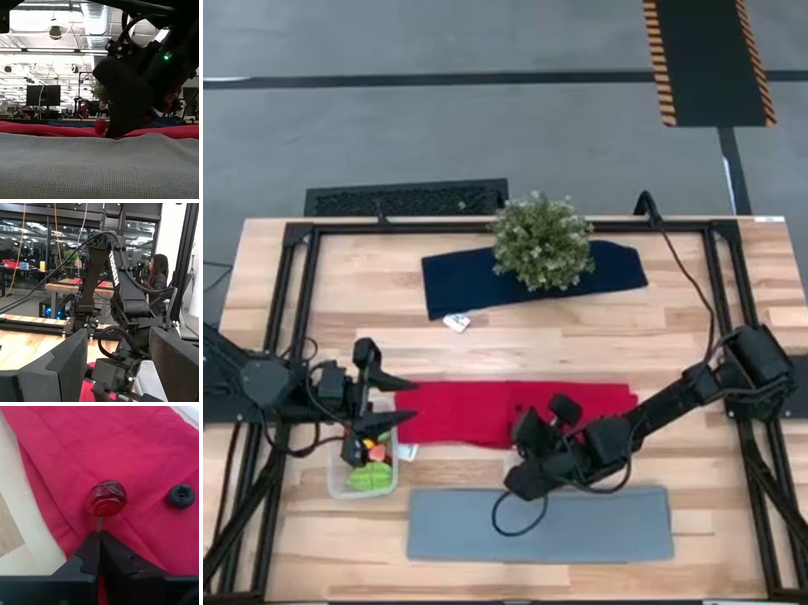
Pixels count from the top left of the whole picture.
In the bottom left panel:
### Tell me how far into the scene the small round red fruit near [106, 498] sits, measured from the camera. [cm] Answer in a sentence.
Along the camera's viewing axis, the small round red fruit near [106, 498] is 10.0 cm out.

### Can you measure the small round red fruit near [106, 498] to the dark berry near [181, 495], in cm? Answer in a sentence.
Measured in 3D, the distance from the small round red fruit near [106, 498] to the dark berry near [181, 495] is 5.0 cm.

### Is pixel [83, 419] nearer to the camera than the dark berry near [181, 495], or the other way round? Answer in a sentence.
Of the dark berry near [181, 495] and pixel [83, 419], the camera is closer to the dark berry near [181, 495].

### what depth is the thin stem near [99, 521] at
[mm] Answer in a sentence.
Along the camera's viewing axis, the thin stem near [99, 521] is 110 mm out.

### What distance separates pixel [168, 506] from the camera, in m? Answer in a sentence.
From where the picture was taken, pixel [168, 506] is about 0.119 m away.

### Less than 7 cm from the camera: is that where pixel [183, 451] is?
no

